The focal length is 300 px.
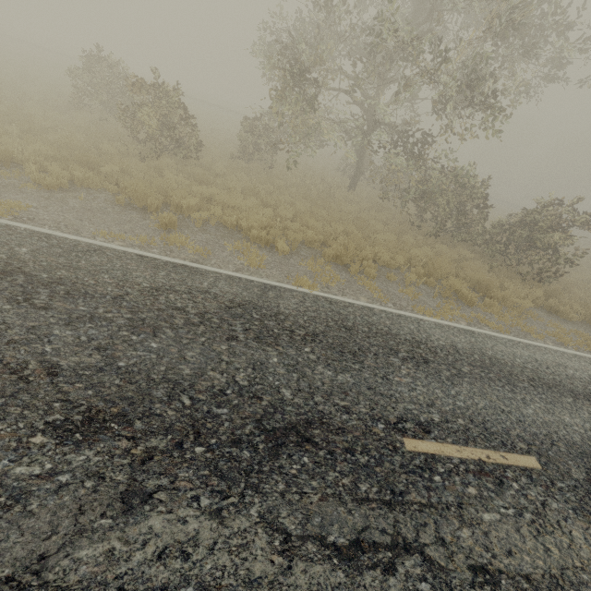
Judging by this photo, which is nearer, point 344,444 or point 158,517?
point 158,517

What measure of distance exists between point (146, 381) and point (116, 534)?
1.57 meters

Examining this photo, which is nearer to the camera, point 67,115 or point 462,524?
point 462,524

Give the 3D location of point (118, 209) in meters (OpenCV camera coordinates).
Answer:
(-4.77, -2.33, 7.97)

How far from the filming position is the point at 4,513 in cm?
239

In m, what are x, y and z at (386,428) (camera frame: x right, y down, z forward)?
(1.28, 1.86, 4.15)

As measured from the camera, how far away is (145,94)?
35.6 feet

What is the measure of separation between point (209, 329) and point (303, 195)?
991 centimetres

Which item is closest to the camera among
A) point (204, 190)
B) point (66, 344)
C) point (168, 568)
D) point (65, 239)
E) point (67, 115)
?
point (168, 568)

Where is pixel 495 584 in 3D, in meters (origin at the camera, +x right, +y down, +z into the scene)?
(2.01, 2.90, 2.97)

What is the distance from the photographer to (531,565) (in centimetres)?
321

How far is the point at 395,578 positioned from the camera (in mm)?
2777

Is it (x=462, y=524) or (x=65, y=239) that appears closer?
(x=462, y=524)

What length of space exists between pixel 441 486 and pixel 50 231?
26.4 ft

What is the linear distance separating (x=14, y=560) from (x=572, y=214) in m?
17.8

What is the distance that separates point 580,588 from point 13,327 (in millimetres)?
7240

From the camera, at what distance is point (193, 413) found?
3.53 meters

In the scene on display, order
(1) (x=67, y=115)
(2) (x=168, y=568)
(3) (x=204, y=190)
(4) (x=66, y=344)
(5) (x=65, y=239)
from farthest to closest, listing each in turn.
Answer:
1. (1) (x=67, y=115)
2. (3) (x=204, y=190)
3. (5) (x=65, y=239)
4. (4) (x=66, y=344)
5. (2) (x=168, y=568)

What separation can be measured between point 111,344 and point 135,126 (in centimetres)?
1132

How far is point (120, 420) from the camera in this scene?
3.22 metres

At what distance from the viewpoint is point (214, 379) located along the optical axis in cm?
402

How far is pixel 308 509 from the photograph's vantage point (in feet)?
9.98

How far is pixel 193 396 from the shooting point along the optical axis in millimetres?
3709
